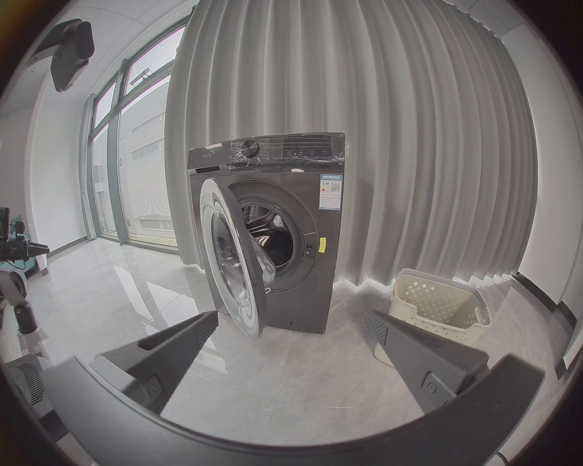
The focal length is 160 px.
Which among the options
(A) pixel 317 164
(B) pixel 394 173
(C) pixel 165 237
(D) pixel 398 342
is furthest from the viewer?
(C) pixel 165 237

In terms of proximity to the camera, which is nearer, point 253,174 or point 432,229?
point 253,174

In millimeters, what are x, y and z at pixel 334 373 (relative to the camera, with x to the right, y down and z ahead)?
(171, 560, 486)

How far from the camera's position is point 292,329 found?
691 millimetres

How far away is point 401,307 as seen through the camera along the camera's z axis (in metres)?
0.42

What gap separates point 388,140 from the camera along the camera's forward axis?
0.75 metres

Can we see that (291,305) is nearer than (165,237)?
Yes

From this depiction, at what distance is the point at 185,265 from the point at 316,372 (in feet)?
4.43

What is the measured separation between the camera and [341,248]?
997mm

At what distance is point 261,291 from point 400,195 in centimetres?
93.3

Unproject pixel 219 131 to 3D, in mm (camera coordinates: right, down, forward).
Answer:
(-464, -659, 861)

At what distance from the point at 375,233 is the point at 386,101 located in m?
0.81

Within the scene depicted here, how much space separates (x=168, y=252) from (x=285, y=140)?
5.918ft

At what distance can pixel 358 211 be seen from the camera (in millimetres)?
914

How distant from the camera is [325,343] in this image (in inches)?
24.82

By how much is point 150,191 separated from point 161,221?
37.4 centimetres

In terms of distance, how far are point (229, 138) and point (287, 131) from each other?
1.226 feet

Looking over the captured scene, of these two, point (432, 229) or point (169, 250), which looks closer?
point (432, 229)

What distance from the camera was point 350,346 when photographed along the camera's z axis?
601 millimetres

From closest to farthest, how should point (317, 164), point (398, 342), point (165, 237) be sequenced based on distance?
point (398, 342)
point (317, 164)
point (165, 237)

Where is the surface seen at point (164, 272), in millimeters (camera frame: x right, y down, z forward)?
(-1104, 347, 1130)

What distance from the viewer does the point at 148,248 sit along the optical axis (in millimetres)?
1582

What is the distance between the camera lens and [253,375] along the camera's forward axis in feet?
1.58
